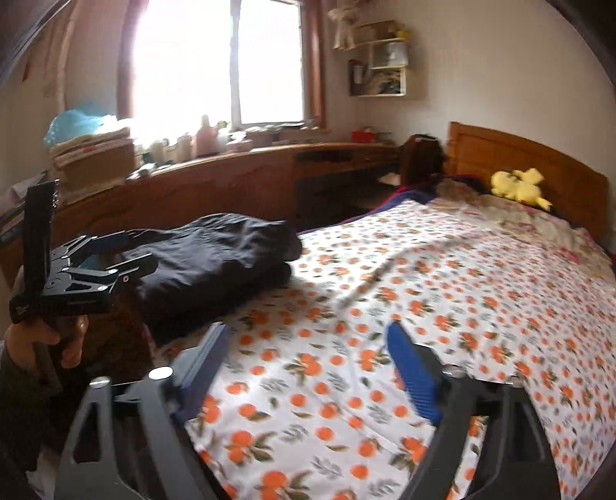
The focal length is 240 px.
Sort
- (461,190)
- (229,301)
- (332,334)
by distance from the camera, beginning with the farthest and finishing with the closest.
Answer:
(461,190) > (229,301) > (332,334)

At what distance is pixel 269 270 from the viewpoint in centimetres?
52.5

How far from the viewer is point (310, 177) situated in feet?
4.512

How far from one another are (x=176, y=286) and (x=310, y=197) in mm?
1183

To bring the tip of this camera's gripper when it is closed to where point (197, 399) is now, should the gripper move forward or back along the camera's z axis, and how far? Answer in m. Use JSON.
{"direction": "back", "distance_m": 0.053}

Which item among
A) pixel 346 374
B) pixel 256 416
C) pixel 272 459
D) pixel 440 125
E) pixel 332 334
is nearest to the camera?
pixel 272 459

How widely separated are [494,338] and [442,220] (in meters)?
0.678

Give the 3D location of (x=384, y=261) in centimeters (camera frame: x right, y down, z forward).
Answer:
(19.0, -0.3, 57.8)

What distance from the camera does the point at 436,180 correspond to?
53.43 inches

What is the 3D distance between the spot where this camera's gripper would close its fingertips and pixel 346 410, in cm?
20.6

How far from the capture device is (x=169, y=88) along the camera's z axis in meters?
0.963

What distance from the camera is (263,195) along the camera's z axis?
3.895 ft

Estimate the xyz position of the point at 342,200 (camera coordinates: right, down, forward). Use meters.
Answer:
(0.205, -0.371, 1.381)

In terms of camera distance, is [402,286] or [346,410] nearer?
[346,410]

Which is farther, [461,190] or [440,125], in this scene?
[440,125]

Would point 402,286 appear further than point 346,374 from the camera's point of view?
Yes

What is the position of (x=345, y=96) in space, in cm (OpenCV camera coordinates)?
(33.0, -150.3, 174.5)

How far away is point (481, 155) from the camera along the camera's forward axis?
50.61 inches

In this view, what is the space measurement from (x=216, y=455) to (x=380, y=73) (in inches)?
94.41

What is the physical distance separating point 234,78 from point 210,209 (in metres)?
1.029

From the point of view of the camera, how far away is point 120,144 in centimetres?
62.1

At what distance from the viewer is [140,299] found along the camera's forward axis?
1.062 ft

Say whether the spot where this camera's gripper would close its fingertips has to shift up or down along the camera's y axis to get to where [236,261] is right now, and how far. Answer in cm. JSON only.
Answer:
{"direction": "up", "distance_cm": 3.8}

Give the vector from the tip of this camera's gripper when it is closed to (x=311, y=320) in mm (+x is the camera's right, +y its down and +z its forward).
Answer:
(4, 68, 287)

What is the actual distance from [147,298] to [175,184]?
0.725m

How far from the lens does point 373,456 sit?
197 mm

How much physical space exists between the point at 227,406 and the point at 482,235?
3.189ft
